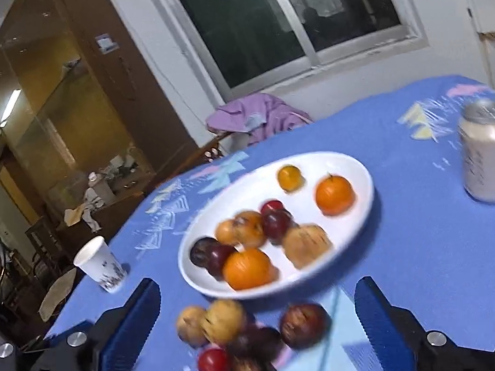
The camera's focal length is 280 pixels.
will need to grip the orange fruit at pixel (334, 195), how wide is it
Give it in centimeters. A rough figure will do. 4 cm.
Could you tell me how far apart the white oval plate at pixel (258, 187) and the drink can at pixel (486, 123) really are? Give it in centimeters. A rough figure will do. 34 cm.
